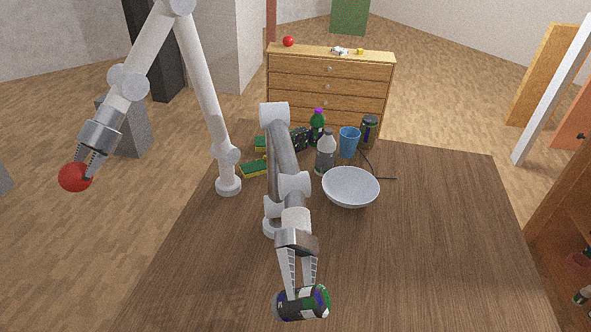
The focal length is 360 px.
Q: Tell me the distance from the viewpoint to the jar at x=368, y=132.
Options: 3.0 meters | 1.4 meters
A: 1.4 meters
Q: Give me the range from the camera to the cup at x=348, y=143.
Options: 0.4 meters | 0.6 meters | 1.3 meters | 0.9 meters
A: 1.3 meters
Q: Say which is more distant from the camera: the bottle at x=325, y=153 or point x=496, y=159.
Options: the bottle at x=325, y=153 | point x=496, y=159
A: point x=496, y=159
